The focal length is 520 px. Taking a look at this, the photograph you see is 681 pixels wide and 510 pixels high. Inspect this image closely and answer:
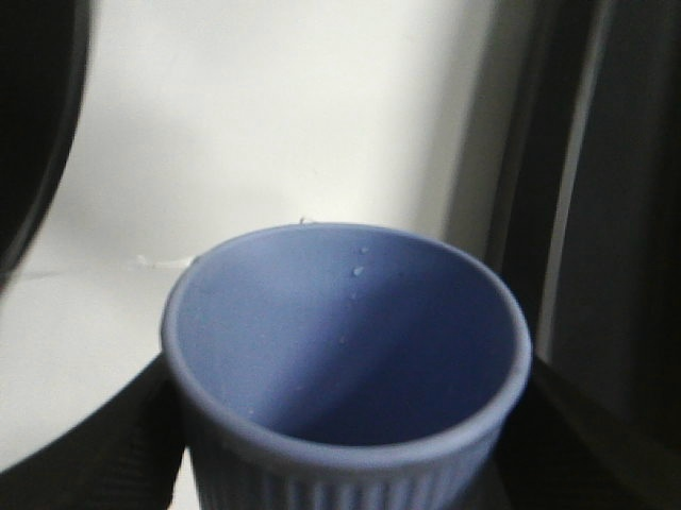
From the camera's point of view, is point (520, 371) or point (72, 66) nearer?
point (520, 371)

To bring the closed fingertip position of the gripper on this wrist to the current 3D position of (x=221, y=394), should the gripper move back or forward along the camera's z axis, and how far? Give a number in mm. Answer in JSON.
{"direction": "forward", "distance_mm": 19}

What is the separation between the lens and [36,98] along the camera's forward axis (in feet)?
0.491

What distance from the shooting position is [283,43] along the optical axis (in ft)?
1.155

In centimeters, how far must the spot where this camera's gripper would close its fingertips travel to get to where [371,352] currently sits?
4.1

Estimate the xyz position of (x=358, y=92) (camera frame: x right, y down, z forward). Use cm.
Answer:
(0.9, -10.0, 34.5)

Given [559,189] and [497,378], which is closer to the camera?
[497,378]

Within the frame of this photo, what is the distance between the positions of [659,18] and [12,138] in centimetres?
31.8

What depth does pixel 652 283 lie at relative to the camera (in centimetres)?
28.9

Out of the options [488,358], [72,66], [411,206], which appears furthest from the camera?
[411,206]

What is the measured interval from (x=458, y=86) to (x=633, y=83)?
3.97 inches

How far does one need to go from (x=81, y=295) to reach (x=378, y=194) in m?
0.204

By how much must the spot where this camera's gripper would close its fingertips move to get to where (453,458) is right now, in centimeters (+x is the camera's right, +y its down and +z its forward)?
(1.8, 0.5, -2.6)

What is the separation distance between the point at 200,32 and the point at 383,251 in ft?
0.896

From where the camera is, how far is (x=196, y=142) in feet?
1.142

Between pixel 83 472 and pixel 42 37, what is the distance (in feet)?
0.426

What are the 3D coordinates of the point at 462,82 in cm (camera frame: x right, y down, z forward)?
(7.7, -10.5, 34.1)

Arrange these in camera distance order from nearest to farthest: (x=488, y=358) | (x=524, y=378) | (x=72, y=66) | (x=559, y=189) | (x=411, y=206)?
(x=524, y=378) → (x=488, y=358) → (x=72, y=66) → (x=559, y=189) → (x=411, y=206)

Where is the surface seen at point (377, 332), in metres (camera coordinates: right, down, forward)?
(0.010, 0.026, 0.156)

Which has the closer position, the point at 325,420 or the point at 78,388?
the point at 325,420

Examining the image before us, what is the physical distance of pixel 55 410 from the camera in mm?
336

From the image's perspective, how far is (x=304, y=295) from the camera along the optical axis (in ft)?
0.502

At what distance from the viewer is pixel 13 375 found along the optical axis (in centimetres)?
34.0

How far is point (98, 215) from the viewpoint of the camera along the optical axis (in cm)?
34.7

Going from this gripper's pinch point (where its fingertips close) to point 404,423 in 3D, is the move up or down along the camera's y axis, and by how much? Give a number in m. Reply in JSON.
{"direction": "down", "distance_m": 0.020}

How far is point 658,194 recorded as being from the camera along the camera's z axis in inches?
11.51

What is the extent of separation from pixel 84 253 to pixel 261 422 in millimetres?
247
